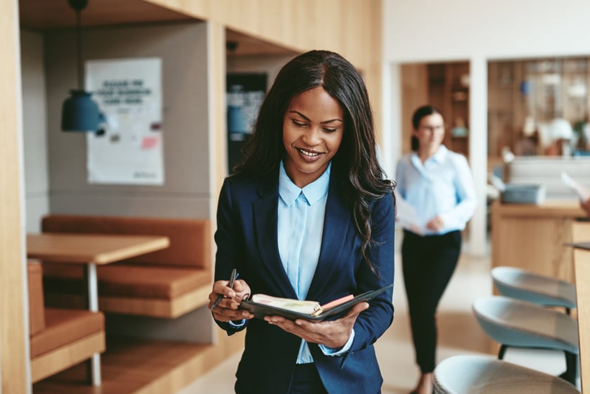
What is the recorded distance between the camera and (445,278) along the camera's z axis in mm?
3949

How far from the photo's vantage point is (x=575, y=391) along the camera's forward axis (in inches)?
86.2

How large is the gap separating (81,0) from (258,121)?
2.60 m

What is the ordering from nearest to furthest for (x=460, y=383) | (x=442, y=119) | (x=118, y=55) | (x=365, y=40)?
(x=460, y=383)
(x=442, y=119)
(x=118, y=55)
(x=365, y=40)

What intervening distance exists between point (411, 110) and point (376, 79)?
4.29m

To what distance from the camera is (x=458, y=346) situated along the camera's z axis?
498 centimetres

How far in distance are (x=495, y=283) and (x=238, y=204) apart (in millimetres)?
2549

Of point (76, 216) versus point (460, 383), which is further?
point (76, 216)

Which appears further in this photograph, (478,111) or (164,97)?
(478,111)

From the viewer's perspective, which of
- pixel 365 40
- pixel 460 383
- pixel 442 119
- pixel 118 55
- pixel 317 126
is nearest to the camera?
pixel 317 126

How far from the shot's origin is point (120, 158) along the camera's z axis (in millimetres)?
4960

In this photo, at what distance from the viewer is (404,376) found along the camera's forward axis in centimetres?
441

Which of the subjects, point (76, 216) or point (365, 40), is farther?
point (365, 40)

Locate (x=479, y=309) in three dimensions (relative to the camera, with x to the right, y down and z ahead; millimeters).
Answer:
(897, 544, 3192)

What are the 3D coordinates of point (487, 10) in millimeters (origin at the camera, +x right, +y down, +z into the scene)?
(2545, -2453, 8608)

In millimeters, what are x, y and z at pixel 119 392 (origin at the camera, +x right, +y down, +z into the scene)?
(-1016, 1129, 3843)

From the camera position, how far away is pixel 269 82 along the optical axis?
265 inches

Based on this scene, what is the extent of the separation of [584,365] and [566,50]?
304 inches

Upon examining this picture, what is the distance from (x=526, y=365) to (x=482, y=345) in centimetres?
51

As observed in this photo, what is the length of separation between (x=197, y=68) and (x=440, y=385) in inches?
122

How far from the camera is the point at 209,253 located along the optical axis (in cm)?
469

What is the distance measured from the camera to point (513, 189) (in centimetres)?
508

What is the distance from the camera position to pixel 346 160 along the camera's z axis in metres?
1.78
